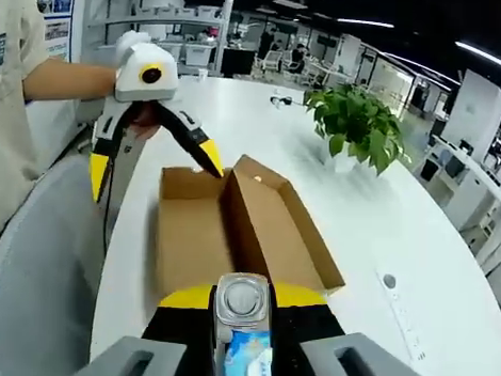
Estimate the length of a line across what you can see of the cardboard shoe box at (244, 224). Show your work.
Actual span: about 32.4 cm
Edges: (156, 227), (312, 222)
Apparent span = sqrt((312 - 156)^2 + (227 - 222)^2) = 156 px
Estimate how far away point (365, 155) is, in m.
0.615
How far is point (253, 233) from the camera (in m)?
0.361
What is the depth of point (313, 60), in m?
5.446
